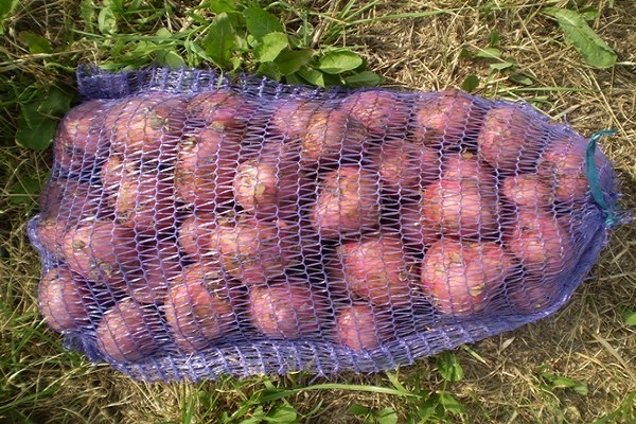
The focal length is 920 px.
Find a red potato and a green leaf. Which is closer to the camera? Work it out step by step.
Red potato: pixel (464, 275), depth ≈ 81.8 cm
Green leaf: pixel (583, 37), depth ≈ 99.2 cm
Compare the depths: 81.8 < 99.2
Answer: red potato
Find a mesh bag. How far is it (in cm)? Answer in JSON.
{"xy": [305, 225], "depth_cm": 83.2}
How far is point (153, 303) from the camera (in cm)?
86.3
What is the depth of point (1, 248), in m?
0.988
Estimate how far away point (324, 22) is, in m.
0.994
